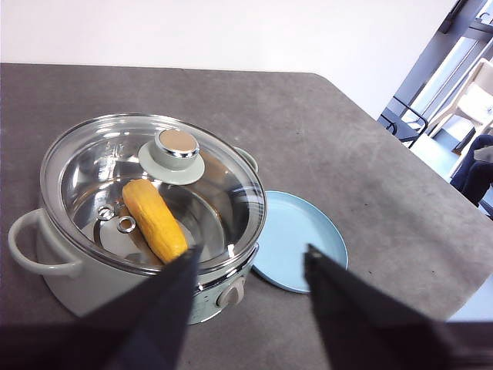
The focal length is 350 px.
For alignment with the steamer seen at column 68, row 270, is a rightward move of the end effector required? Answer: no
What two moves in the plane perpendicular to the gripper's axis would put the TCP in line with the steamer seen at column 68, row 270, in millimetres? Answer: 159 mm to the left; 104 mm down
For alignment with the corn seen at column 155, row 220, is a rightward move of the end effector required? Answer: no
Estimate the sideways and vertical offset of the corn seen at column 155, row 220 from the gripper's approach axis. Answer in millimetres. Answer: 115 mm to the left; 113 mm down
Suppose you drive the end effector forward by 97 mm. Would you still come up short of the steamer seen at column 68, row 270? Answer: yes
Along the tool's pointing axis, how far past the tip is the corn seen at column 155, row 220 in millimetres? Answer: 261 mm
